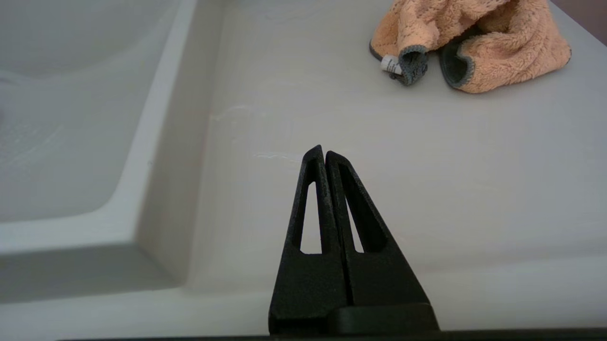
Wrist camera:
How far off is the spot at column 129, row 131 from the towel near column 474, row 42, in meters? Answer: They're about 0.316 meters apart.
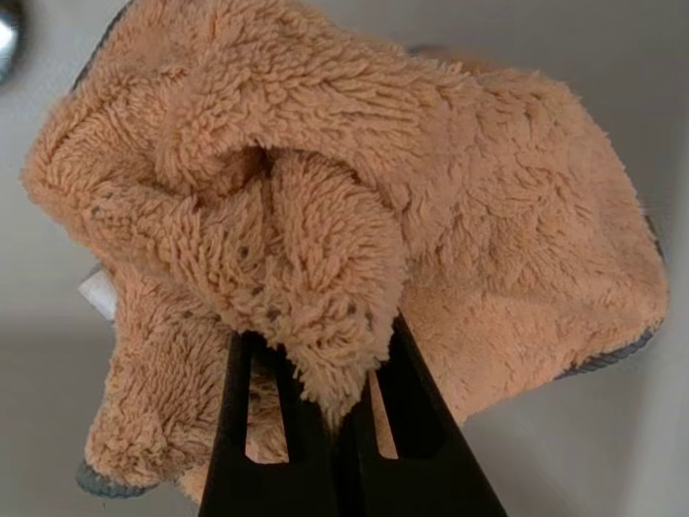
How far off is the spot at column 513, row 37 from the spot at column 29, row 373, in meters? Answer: They're about 0.281 meters apart.
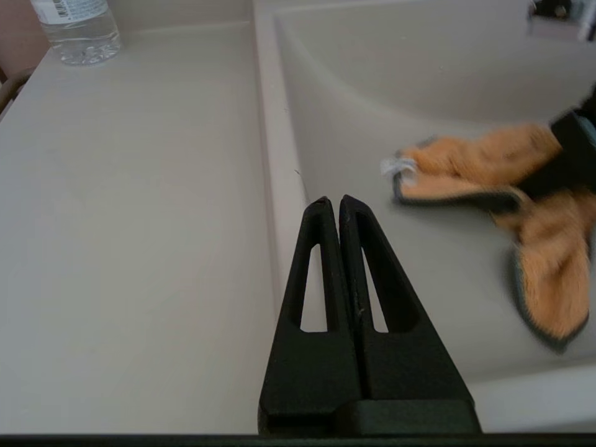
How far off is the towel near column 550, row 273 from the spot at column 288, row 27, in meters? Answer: They're about 0.285 meters apart.
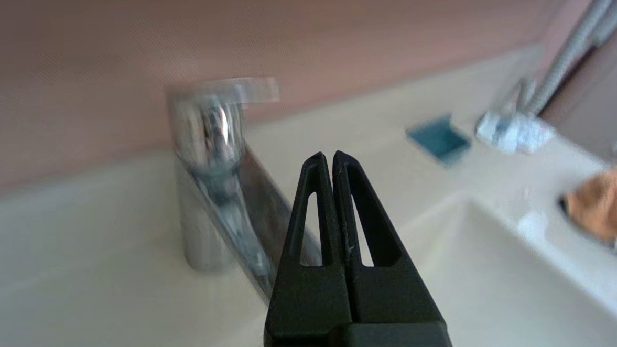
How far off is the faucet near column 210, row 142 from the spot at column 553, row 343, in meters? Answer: They're about 0.398 meters apart.
